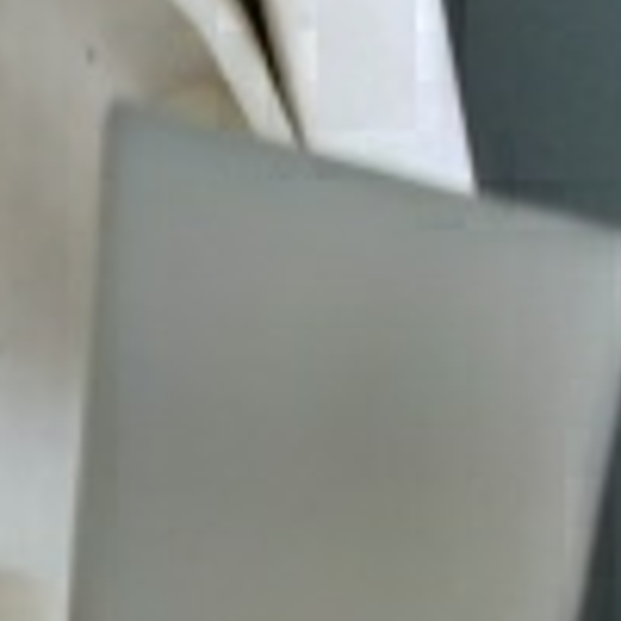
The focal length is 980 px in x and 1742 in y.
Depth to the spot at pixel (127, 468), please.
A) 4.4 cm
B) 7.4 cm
B
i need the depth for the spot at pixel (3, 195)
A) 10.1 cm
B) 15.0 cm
B
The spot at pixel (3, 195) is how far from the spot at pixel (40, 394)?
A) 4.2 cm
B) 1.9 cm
B
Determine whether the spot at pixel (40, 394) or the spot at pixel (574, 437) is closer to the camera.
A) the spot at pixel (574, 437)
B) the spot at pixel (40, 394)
A
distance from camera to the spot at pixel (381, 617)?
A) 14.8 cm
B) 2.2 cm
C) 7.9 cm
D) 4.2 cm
C
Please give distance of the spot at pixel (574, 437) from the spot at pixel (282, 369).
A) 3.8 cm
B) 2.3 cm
B
